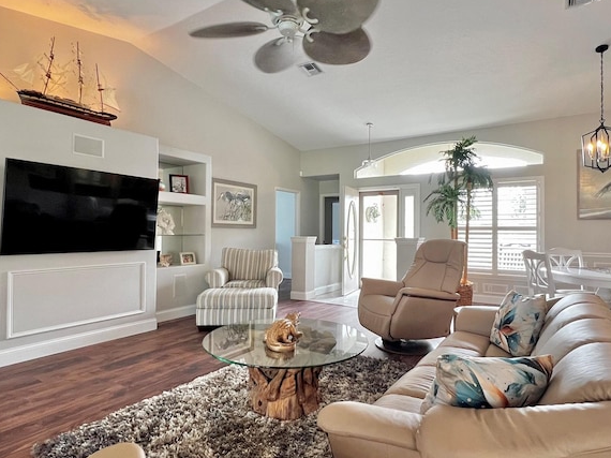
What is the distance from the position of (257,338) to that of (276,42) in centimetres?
214

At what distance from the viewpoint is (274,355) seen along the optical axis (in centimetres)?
216

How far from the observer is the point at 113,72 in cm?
429

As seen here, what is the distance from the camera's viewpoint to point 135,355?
11.1 feet

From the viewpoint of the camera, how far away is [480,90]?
4434mm

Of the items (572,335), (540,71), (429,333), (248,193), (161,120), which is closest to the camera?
(572,335)

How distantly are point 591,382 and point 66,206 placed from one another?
13.4ft

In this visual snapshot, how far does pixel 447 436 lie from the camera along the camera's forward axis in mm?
905

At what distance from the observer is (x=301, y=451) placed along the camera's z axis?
181cm

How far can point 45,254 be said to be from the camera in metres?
3.41

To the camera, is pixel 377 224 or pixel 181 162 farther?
pixel 377 224

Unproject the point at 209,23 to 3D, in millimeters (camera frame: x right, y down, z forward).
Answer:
(-1052, -2265, 3901)

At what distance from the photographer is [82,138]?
3642 millimetres

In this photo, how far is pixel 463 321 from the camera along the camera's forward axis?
2.64 meters

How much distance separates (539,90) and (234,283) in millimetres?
4572

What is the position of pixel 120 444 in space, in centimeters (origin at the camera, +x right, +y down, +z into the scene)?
(-53, 62, 103)

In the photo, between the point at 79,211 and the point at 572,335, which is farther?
the point at 79,211

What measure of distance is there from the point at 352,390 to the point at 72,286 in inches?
115

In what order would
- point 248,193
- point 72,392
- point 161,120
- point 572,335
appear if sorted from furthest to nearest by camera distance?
point 248,193, point 161,120, point 72,392, point 572,335

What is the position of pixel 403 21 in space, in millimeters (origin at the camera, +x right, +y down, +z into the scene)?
(982, -2066, 3479)

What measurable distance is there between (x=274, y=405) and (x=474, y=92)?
14.4 feet

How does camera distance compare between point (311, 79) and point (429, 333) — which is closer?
point (429, 333)

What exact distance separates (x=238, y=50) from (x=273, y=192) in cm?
285
